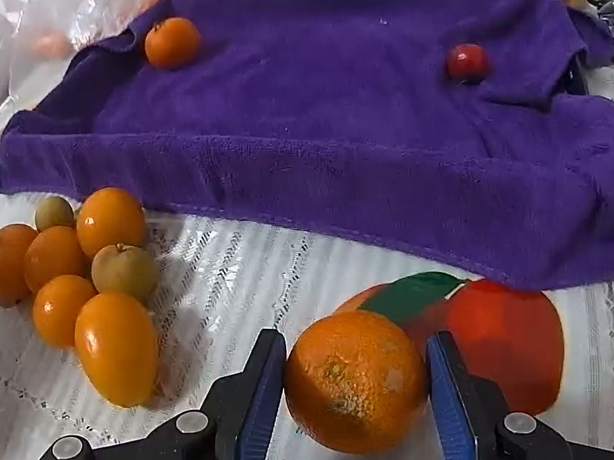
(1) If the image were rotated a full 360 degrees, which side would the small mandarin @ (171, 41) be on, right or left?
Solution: left
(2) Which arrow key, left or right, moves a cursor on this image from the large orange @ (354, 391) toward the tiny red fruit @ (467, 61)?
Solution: right
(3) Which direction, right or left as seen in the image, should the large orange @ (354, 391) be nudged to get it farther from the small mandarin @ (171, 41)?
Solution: right
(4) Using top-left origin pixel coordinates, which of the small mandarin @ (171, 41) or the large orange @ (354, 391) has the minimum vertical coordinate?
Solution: the small mandarin
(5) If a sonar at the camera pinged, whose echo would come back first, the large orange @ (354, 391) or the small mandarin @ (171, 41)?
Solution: the large orange
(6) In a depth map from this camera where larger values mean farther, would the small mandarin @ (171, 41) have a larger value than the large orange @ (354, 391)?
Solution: yes
